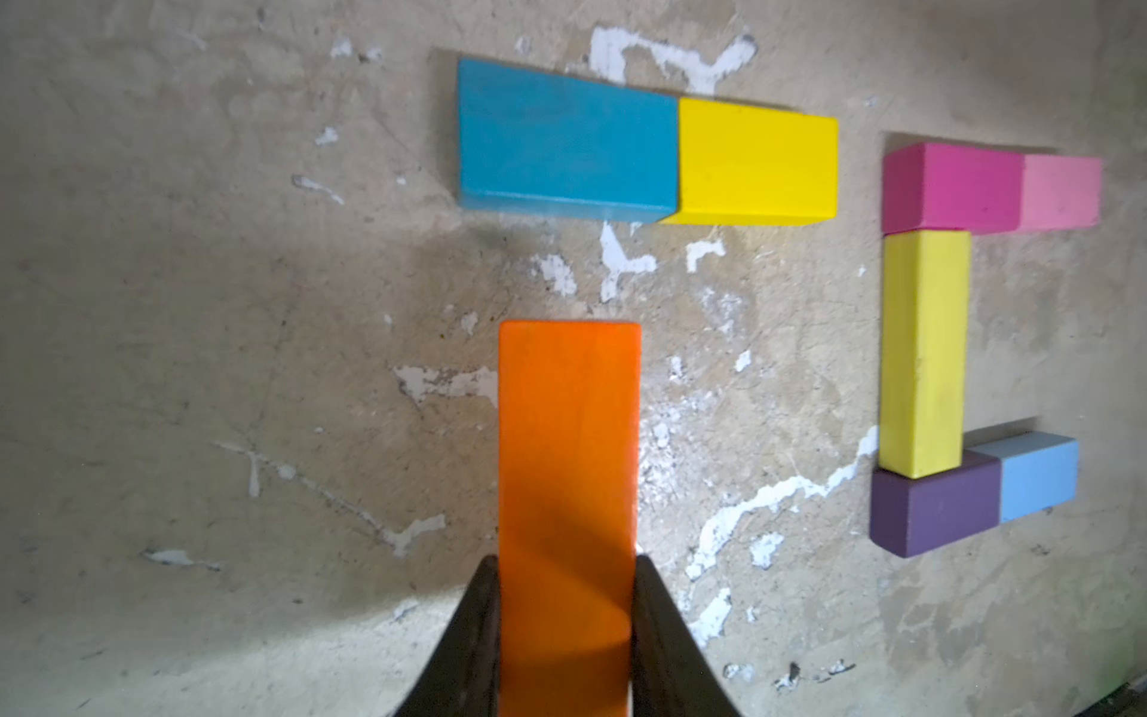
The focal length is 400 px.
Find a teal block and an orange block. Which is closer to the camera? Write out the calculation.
Teal block: pixel (567, 147), depth ≈ 10.2 cm
Orange block: pixel (567, 364), depth ≈ 7.9 cm
Depths: 7.9 < 10.2
Closer: orange block
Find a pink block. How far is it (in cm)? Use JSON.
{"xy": [1045, 205], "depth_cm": 16.9}
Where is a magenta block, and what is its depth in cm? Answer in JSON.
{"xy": [950, 187], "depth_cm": 14.9}
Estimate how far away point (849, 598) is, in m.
0.171
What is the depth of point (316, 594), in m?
0.105
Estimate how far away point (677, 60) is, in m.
0.127
